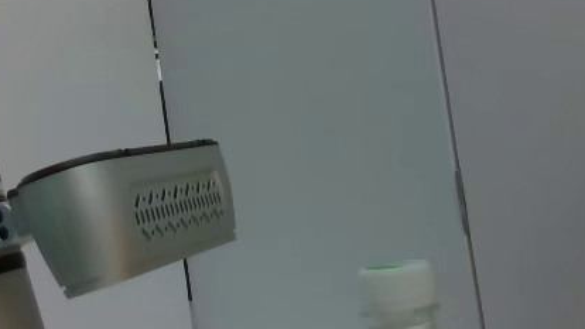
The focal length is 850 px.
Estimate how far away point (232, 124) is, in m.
0.855
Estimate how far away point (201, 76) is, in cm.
89.3
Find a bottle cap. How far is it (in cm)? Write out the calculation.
Position in the image: (402, 285)
Edges: (362, 292), (433, 282)
Size in pixels = sqrt((433 - 362)**2 + (292 - 282)**2) = 72 px
Actual size ~ 3.0 cm
Distance from the camera = focal length * actual size / size in pixels = 850 * 3.0 / 72 = 35.4 cm
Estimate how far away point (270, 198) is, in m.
0.818
